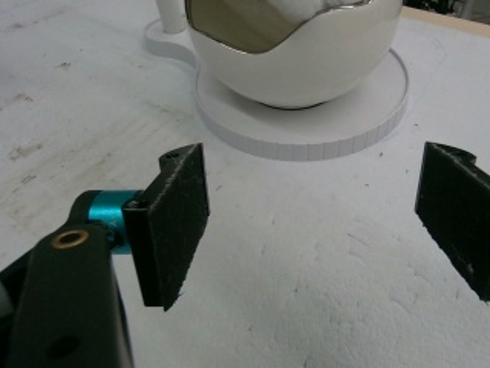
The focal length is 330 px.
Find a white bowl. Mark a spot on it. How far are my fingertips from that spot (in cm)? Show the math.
Where the fingertips would meet: at (312, 203), depth: about 11.2 cm
White bowl: at (291, 65), depth: about 17.7 cm
Forward = object depth - fingertip depth = 17.7 - 11.2 = 6.5 cm
Right of the fingertips: about -0.6 cm
Down from the fingertips: about -6.9 cm
Straight-line distance = sqrt(forward^2 + right^2 + down^2) = sqrt(6.5^2 + (-0.6)^2 + (-6.9)^2) = 9.5 cm
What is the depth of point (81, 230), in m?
0.07
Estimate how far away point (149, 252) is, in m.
0.07
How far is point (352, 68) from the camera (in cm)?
18.8
